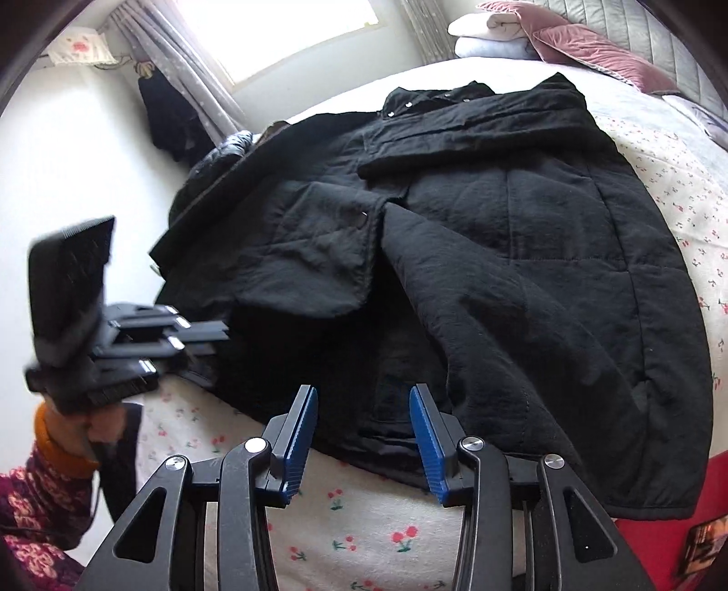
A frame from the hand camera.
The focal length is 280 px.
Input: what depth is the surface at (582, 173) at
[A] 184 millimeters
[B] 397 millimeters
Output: A
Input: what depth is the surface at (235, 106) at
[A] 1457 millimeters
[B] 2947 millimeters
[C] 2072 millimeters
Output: A
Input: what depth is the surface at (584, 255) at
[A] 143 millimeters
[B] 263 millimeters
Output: A
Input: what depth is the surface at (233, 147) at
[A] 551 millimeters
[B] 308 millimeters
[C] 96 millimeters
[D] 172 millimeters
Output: A
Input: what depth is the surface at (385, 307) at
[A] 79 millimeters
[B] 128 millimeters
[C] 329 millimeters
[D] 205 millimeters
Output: D
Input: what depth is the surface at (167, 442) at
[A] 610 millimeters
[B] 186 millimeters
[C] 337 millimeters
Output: B
